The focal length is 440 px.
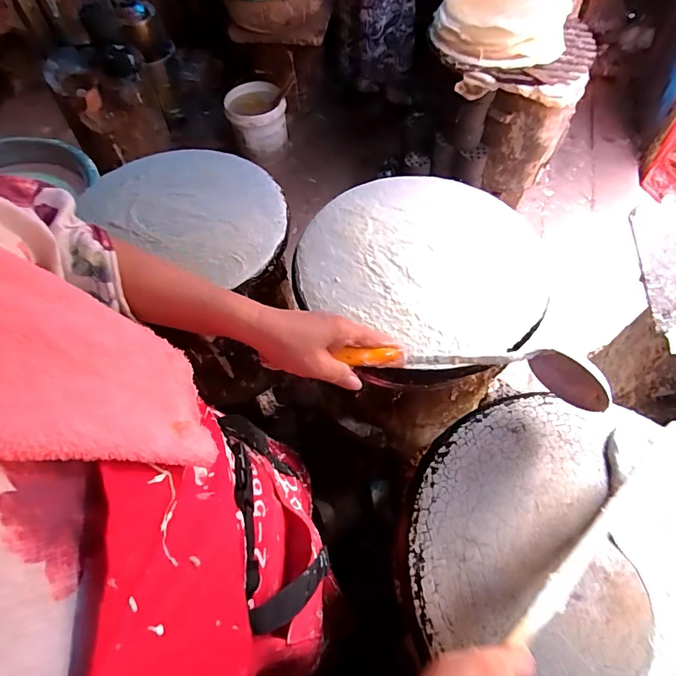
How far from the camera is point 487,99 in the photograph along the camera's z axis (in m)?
1.457

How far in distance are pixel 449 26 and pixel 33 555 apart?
5.445 feet

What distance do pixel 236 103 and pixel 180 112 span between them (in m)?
0.472

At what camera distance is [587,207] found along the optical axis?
2023mm

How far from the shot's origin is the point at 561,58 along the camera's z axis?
4.607 ft

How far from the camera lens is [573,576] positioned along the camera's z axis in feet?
1.385

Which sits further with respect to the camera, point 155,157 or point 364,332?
point 155,157

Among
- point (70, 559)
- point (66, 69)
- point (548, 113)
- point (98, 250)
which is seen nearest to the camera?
point (70, 559)

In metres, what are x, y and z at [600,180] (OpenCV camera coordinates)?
(1.245, -0.751, 2.108)

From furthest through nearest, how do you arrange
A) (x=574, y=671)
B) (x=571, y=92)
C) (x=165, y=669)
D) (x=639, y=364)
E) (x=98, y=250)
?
(x=571, y=92), (x=639, y=364), (x=574, y=671), (x=98, y=250), (x=165, y=669)

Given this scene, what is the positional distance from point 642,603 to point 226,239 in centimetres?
70.2

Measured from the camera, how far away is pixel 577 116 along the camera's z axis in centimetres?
227.4

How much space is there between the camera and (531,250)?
2.225 ft

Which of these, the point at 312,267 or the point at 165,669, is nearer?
the point at 165,669

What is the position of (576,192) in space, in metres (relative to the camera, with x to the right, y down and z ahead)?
(1.104, -0.674, 2.057)

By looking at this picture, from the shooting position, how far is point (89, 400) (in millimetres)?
208

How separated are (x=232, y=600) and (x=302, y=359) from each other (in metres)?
0.191

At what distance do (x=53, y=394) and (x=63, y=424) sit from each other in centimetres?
1.4

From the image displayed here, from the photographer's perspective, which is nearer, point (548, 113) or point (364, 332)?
point (364, 332)

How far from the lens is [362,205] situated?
0.745m

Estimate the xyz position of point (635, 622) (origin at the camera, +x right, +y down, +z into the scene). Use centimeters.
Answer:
(28.8, 27.5, 42.9)

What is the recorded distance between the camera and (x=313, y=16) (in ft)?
6.226

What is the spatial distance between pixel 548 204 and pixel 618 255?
1.218 ft
